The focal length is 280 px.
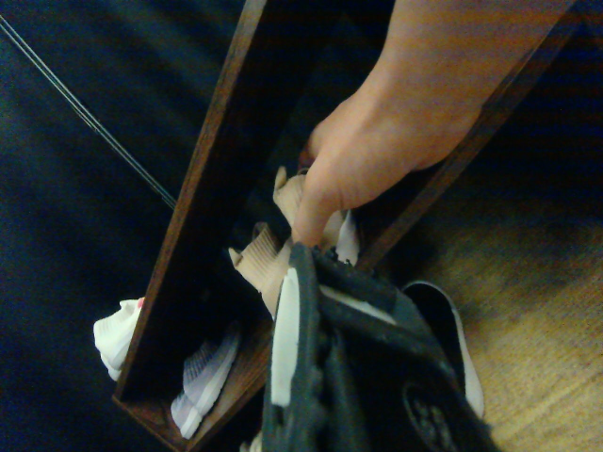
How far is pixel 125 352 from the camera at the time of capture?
34.9 cm

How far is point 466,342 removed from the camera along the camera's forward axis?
22.2 centimetres

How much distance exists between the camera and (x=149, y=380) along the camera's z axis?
14.95 inches
